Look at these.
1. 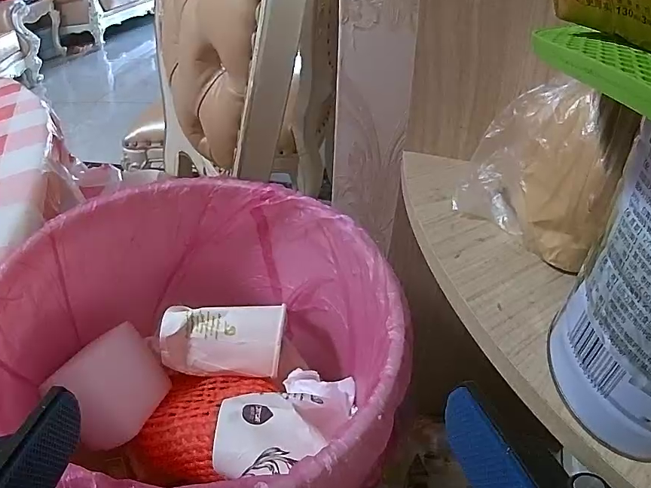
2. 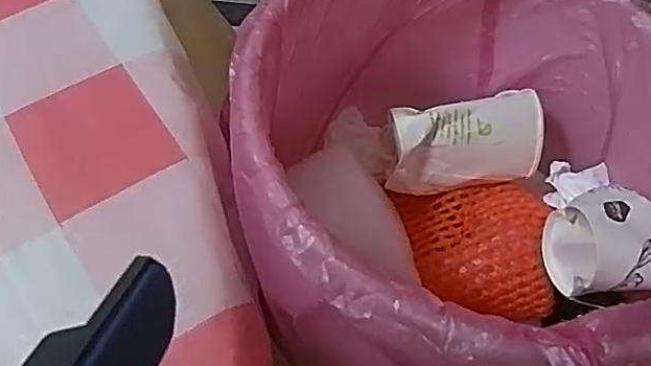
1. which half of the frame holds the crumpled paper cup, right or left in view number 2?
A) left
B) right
B
